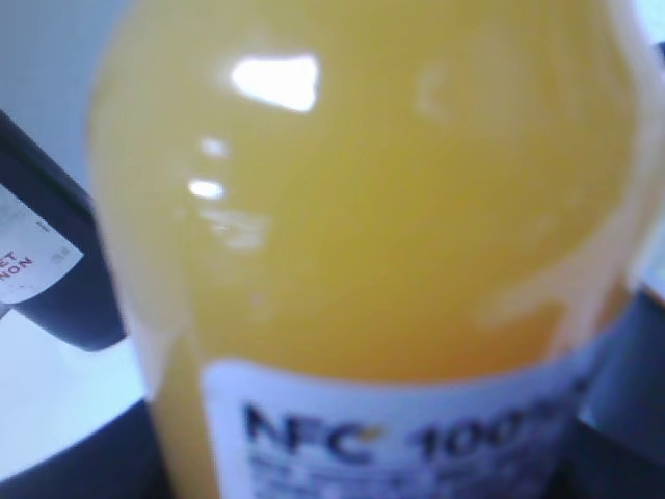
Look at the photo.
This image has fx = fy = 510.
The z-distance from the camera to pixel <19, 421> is 25.3 cm.
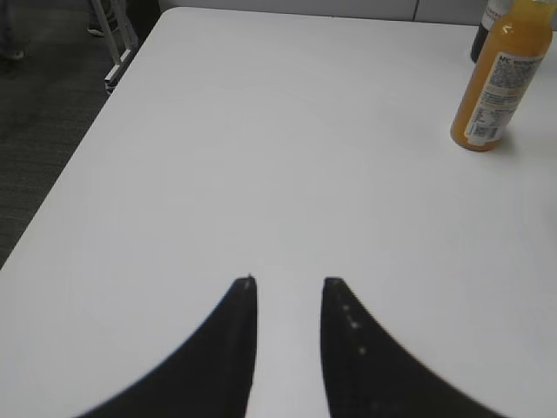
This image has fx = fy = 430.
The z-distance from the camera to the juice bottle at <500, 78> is 41.3 cm.
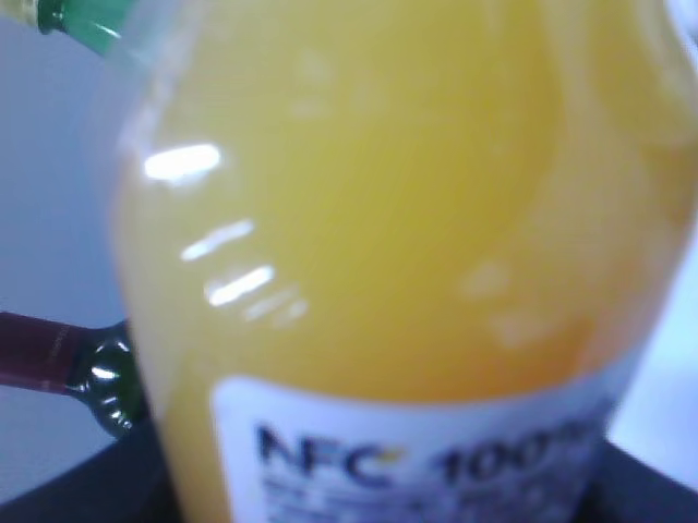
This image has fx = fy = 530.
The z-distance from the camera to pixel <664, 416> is 16.3 cm.
